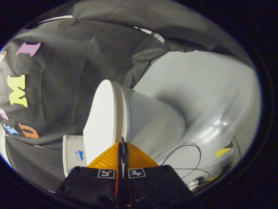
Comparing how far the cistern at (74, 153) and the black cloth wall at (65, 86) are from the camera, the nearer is the cistern.
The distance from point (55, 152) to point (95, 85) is 1401 millimetres.
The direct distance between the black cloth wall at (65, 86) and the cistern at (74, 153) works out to 715 millimetres.
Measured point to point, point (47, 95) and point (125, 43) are 993 millimetres apart.
